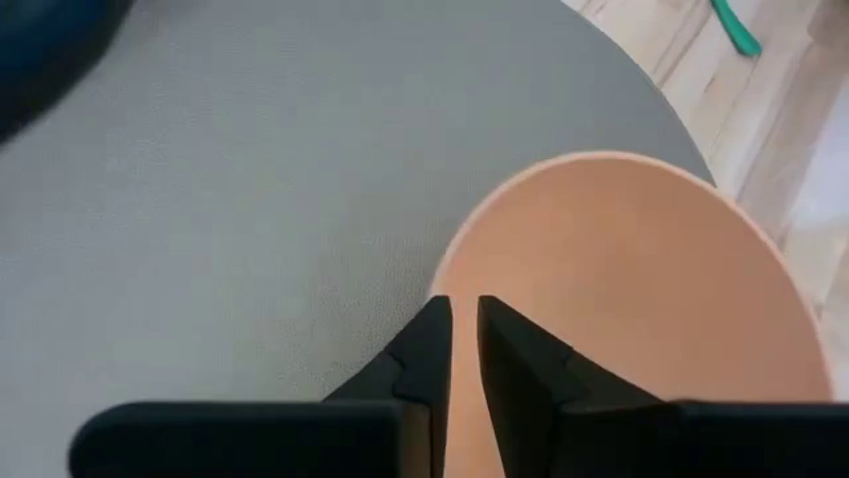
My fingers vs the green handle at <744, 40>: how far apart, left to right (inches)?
right 8.2 in

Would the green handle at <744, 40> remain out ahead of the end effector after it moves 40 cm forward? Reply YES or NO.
NO

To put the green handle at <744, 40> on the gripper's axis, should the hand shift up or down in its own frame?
up

